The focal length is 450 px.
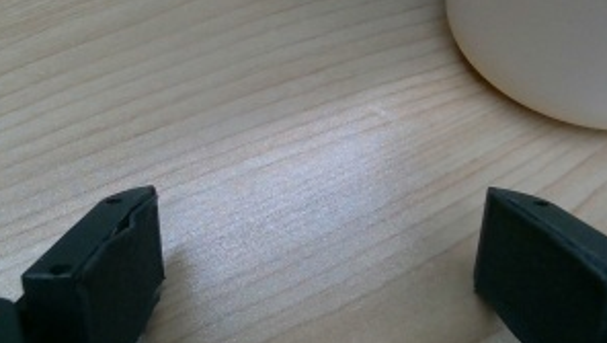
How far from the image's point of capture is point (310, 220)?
11.3 cm

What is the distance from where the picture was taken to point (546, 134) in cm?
13.1

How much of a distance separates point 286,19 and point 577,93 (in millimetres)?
88

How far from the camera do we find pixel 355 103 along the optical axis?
5.24 inches

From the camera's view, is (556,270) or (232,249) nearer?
(556,270)

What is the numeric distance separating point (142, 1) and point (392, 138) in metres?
0.098

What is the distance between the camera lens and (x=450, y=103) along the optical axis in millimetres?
135

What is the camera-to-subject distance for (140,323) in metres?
0.081

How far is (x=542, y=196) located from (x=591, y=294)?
63 mm

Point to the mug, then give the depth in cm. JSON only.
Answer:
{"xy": [589, 25], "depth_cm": 10.8}

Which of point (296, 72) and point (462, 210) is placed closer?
point (462, 210)

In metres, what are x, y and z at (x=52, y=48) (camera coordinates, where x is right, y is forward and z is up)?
(-0.081, 0.139, 0.040)

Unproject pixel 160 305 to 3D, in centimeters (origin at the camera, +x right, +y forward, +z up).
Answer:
(-3.3, 10.0, -3.1)

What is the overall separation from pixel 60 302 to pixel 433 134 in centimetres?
10.3

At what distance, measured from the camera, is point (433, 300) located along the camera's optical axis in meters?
0.104

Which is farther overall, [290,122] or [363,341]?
[290,122]

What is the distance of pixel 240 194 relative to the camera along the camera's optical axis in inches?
4.56

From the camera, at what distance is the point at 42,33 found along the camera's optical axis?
14.2 cm
